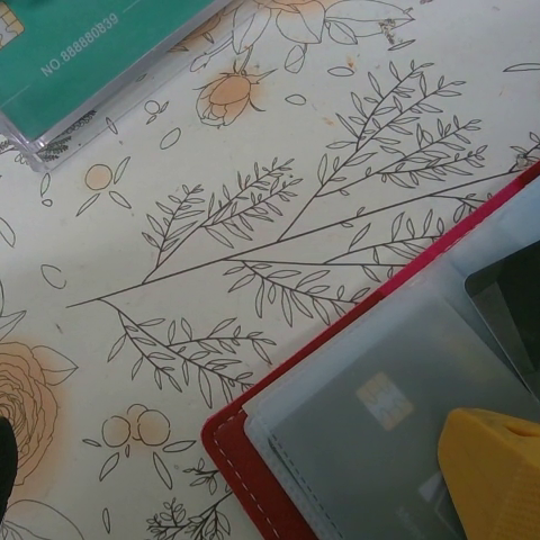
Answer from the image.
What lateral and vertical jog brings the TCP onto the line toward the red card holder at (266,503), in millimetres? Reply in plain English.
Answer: 9 millimetres to the right and 23 millimetres down.
